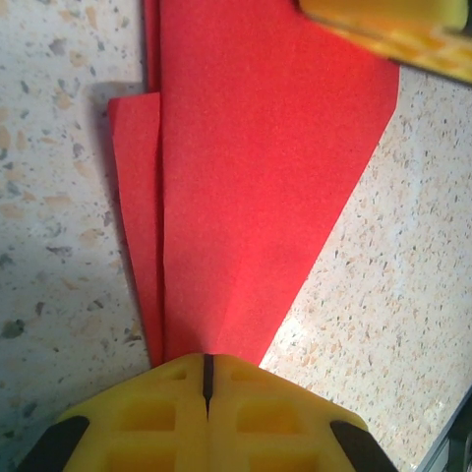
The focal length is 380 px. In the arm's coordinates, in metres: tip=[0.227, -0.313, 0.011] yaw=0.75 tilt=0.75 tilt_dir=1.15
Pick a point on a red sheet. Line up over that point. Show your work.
Red sheet: pixel (276, 110)
Going straight down, the gripper lands at: (199, 370)
Offset right in the image ~ 0.023 m
Offset up in the image ~ 0.064 m
Image right, in the arm's axes = (cos(yaw), sin(yaw)) = (cos(0.75), sin(0.75)) = (0.732, 0.682)
Image up, in the arm's axes = (-sin(yaw), cos(yaw)) = (-0.682, 0.732)
Move = offset right * image right + offset up * image up = 0.023 * (0.732, 0.682) + 0.064 * (-0.682, 0.732) = (-0.027, 0.063) m
New position = tip + move = (0.227, -0.313) + (-0.027, 0.063) = (0.200, -0.250) m
Length of the move = sqrt((-0.027)**2 + 0.063**2) = 0.069 m
Lined up before moving (within 0.02 m)? 0.069 >= 0.02, so no
